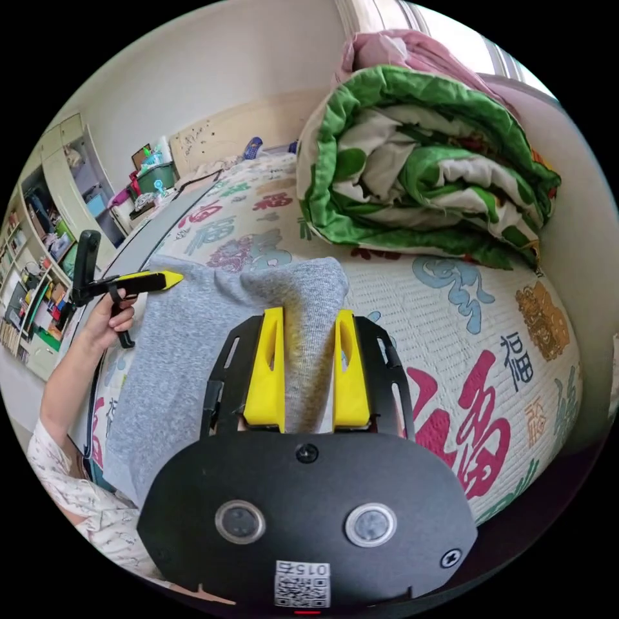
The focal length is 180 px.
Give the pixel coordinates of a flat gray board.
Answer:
(160, 223)

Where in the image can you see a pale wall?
[212, 84]

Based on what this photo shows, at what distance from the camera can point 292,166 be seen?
1.252 meters

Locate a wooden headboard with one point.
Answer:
(225, 138)

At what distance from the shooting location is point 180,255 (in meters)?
0.636
